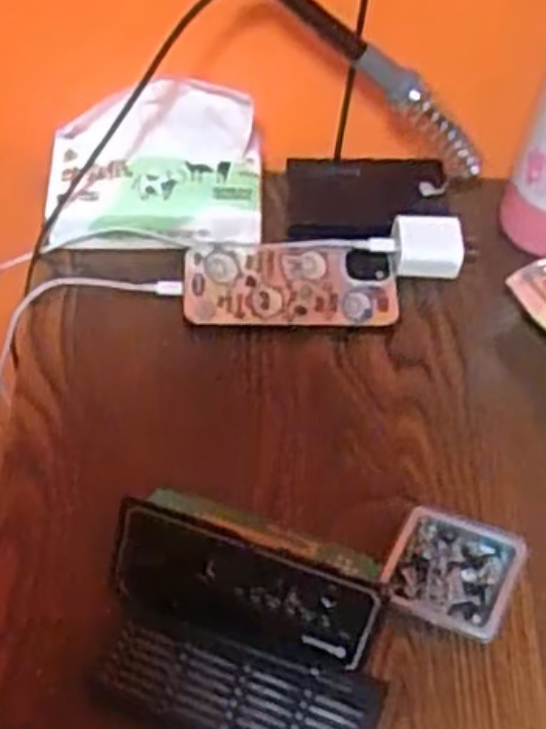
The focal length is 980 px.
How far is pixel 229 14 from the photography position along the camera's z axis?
595mm

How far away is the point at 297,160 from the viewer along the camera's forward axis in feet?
2.311

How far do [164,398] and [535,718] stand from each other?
0.286m

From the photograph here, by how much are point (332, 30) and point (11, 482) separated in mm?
324

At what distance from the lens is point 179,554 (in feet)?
1.686

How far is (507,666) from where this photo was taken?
1.709 ft

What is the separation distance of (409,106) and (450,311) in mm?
128

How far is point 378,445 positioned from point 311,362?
2.73 inches

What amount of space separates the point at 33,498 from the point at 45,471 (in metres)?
0.020

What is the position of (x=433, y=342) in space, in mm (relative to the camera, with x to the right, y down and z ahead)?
(99, -11, 646)

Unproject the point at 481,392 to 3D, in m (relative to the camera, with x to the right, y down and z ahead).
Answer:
(0.127, 0.020, 0.631)

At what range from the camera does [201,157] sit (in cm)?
66.0

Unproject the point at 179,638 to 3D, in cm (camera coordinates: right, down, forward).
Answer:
(-5.0, 14.7, 51.2)

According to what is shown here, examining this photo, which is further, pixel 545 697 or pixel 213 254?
pixel 213 254

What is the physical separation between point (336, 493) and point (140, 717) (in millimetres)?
183

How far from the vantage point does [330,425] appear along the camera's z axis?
617 millimetres

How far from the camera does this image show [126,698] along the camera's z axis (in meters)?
0.491

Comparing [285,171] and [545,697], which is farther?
[285,171]

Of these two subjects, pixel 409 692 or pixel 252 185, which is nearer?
pixel 409 692

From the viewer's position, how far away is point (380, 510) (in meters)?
0.586

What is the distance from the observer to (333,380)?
2.070ft
